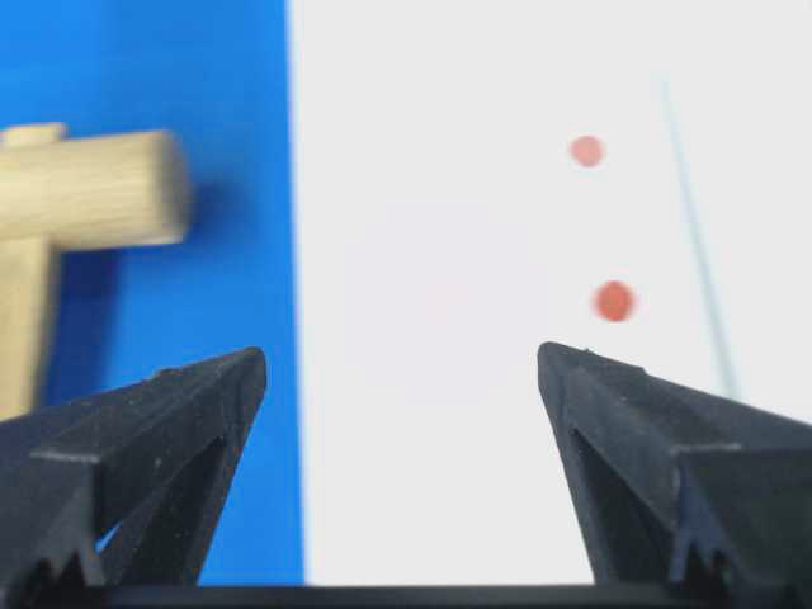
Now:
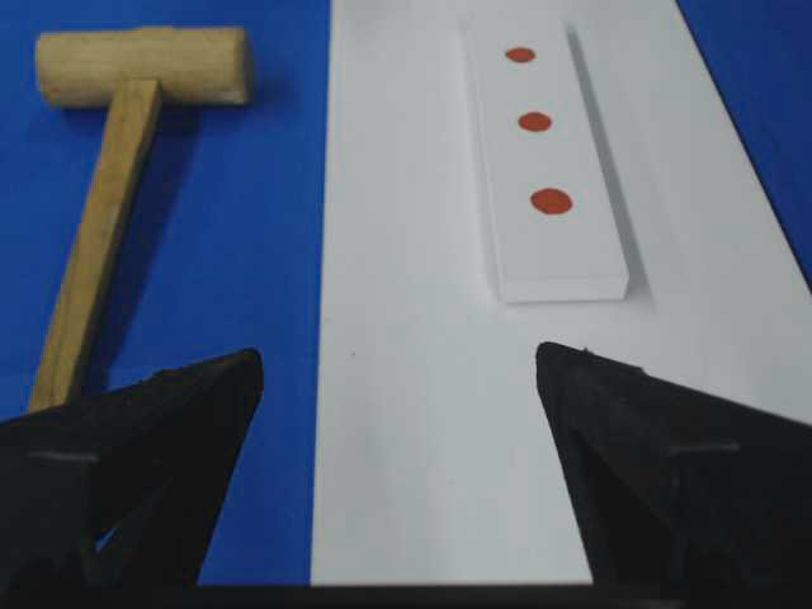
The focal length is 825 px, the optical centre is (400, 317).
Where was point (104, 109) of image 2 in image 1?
out of view
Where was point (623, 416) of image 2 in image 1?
on the gripper
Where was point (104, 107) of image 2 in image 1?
out of view
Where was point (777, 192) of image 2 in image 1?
out of view
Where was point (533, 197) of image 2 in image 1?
hidden
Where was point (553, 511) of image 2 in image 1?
out of view
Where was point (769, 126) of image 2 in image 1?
out of view
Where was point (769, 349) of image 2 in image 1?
out of view
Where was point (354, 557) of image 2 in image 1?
out of view
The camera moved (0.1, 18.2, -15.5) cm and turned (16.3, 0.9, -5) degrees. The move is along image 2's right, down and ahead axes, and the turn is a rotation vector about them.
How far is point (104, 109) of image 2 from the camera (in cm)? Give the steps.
Match in image 1: out of view, so can't triangulate
Depth ~ 49.8 cm
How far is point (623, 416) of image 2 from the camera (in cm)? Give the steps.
Match in image 1: it moves with the camera, so can't triangulate
Depth ~ 10.9 cm
